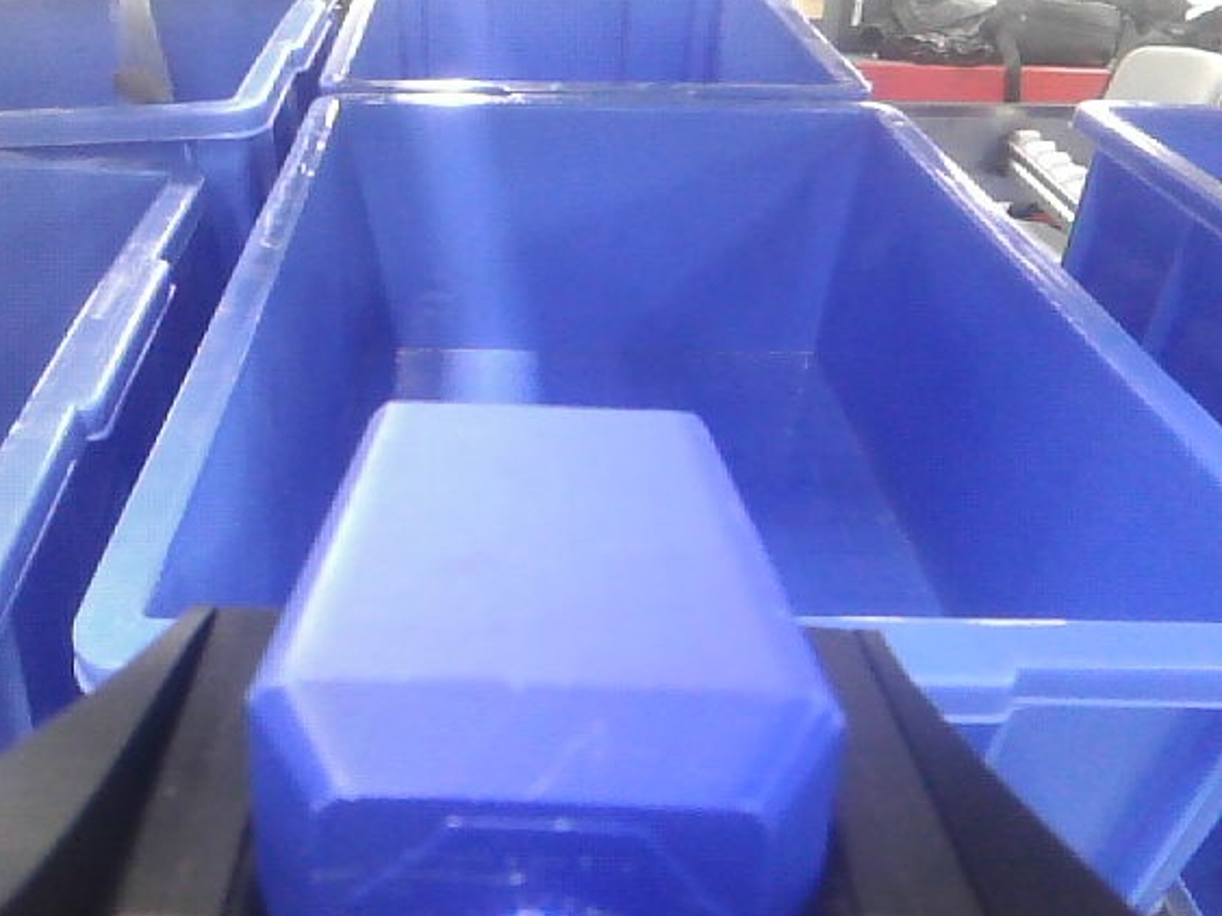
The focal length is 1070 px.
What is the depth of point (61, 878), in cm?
7.2
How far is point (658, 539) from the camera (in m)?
0.091
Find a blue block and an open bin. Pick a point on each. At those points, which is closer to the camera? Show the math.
Blue block: at (539, 706), depth ≈ 7.3 cm
Open bin: at (962, 532), depth ≈ 51.0 cm
Depths: 7.3 < 51.0
Answer: blue block
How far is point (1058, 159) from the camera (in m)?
1.079
